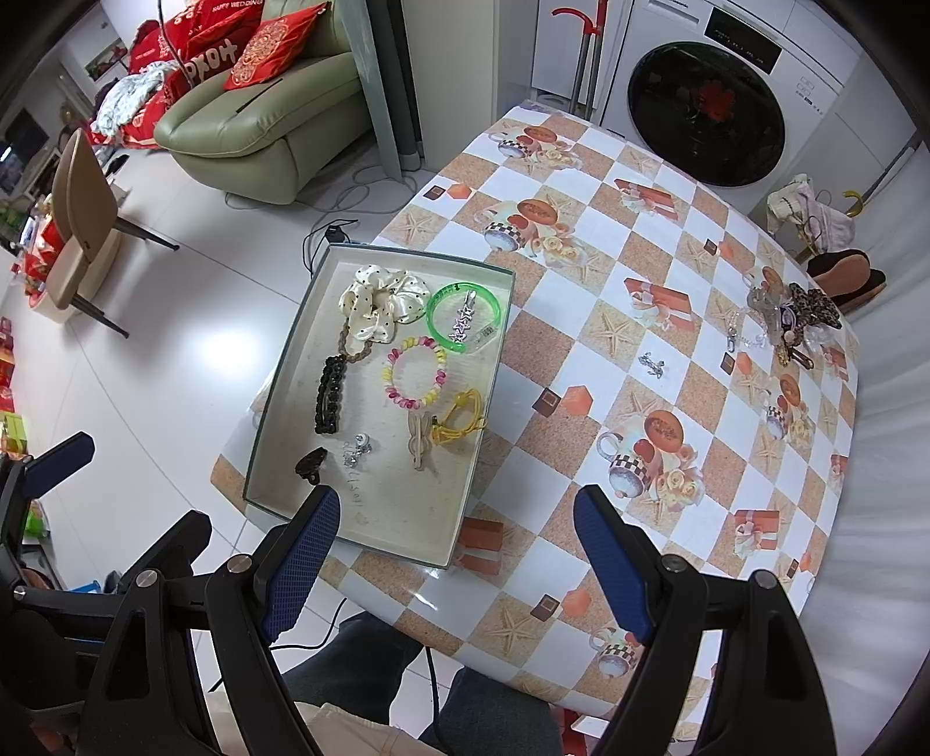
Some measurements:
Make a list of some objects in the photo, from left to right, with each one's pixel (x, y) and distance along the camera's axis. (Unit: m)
1. black hair claw clip: [307, 468]; 0.317 m
2. black beaded bracelet: [327, 406]; 0.334 m
3. silver hair clip: [362, 446]; 0.335 m
4. white tray: [389, 506]; 0.326 m
5. pink and yellow bracelet: [392, 392]; 0.346 m
6. yellow hair tie: [440, 434]; 0.332 m
7. silver hair clip: [462, 323]; 0.362 m

